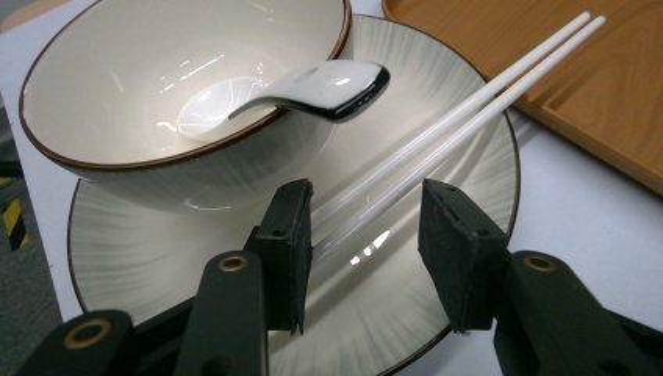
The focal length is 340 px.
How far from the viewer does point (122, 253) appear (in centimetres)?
13.9

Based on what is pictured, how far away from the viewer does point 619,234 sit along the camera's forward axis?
0.13 metres

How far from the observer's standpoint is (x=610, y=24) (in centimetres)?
18.3

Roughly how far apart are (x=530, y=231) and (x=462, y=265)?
82 millimetres

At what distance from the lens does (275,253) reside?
71mm

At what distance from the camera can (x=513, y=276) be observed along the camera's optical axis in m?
0.06

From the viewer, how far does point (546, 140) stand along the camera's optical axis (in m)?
0.16

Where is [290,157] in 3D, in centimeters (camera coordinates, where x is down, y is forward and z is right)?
(-0.9, 10.5, -1.3)

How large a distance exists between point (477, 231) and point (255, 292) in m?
0.05

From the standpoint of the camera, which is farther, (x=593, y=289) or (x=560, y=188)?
(x=560, y=188)

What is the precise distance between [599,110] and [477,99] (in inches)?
2.66

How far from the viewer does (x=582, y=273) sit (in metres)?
0.13

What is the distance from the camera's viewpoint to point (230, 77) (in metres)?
0.16

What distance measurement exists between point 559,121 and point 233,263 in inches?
5.88

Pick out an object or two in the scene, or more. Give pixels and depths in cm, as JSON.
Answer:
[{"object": "white chopsticks", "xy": [438, 133], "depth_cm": 14.4}]

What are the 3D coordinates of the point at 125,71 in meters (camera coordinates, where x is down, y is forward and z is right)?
(-0.049, 0.141, -0.086)

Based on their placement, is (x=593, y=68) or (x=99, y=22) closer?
(x=99, y=22)

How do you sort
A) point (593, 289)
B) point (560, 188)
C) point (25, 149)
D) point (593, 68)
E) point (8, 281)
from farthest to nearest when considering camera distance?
point (8, 281), point (25, 149), point (593, 68), point (560, 188), point (593, 289)
